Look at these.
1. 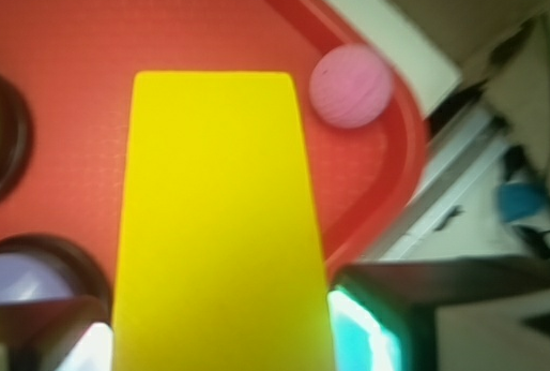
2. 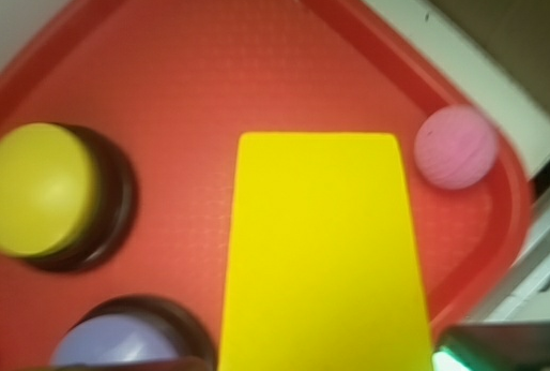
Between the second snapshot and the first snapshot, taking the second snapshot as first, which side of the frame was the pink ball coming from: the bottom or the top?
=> the bottom
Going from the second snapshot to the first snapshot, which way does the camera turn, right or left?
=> right
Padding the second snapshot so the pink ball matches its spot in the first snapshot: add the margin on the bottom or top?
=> bottom
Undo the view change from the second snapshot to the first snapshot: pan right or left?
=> left
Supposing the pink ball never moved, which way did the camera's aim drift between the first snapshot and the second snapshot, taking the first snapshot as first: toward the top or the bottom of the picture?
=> the top
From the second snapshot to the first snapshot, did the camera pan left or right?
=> right
